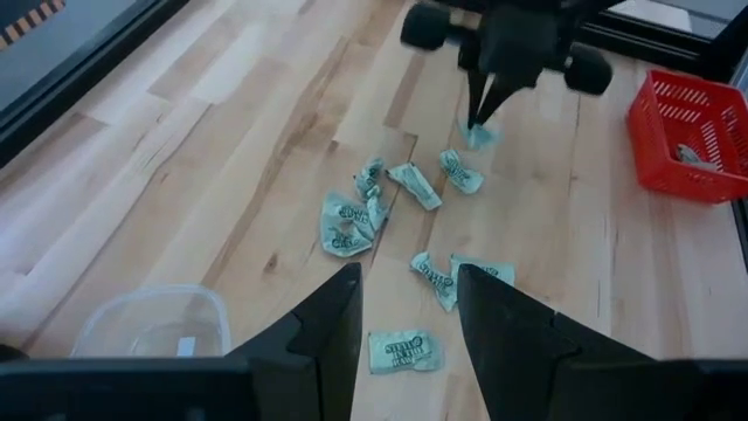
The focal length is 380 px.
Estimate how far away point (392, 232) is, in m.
0.363
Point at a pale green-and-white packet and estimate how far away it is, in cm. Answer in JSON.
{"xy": [406, 350], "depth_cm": 30.5}
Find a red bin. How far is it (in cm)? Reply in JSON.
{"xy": [690, 111], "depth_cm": 47.2}
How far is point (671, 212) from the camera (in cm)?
41.2
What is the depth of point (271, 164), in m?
0.389
